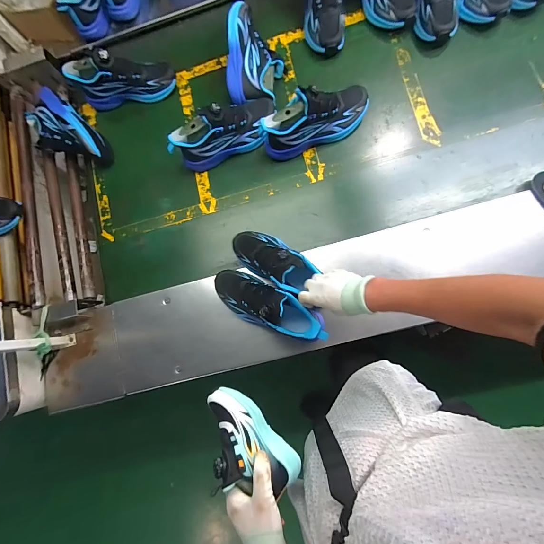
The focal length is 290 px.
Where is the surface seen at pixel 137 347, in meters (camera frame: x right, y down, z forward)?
(-0.349, 0.197, 0.746)

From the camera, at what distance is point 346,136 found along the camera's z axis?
31.37 inches

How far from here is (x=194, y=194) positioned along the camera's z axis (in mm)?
824

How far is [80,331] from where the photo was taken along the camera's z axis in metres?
0.744

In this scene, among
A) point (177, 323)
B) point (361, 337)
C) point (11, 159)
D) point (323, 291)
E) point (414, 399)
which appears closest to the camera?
point (414, 399)

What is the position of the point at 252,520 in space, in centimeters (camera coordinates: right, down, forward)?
(-2.7, 34.2, 38.9)

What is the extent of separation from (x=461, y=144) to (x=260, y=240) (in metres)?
0.559

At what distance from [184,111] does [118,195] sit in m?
0.316

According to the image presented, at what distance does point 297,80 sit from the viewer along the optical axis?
84.6cm

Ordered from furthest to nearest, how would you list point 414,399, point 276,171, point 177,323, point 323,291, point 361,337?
point 276,171 > point 177,323 > point 361,337 > point 323,291 > point 414,399

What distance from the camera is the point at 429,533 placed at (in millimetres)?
221

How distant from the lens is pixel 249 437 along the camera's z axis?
44.6 cm

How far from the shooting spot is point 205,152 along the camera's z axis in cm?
77.4

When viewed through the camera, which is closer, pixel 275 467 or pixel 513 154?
pixel 275 467

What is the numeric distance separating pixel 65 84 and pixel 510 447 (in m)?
1.348

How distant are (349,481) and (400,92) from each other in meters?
0.890

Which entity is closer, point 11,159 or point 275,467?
point 275,467

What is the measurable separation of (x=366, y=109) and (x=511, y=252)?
500mm

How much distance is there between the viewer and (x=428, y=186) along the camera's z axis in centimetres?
74.5

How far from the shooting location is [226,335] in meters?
0.731

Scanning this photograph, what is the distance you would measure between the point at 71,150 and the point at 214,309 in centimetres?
69.9

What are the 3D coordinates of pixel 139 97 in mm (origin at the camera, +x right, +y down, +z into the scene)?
(-389, -506, 875)

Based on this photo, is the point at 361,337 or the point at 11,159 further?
the point at 11,159
